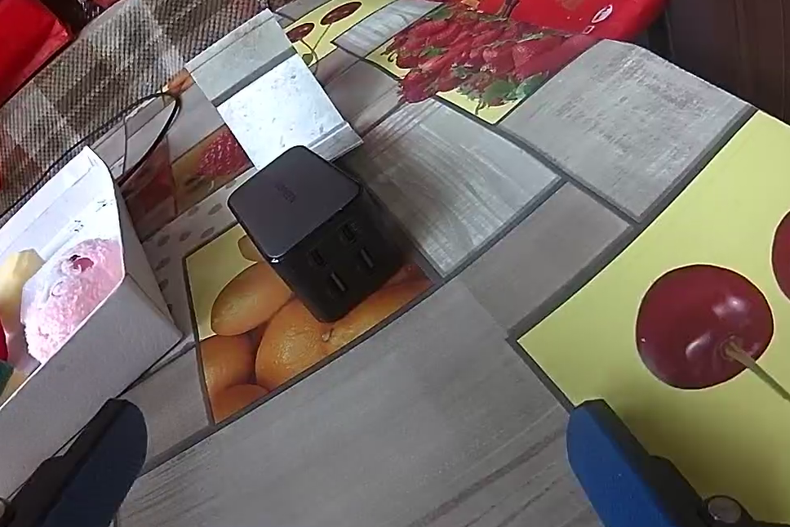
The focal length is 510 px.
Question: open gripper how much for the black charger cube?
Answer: 4 centimetres

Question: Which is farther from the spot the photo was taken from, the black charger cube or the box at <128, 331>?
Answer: the box

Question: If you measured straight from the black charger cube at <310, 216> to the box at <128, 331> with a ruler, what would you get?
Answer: 10 centimetres

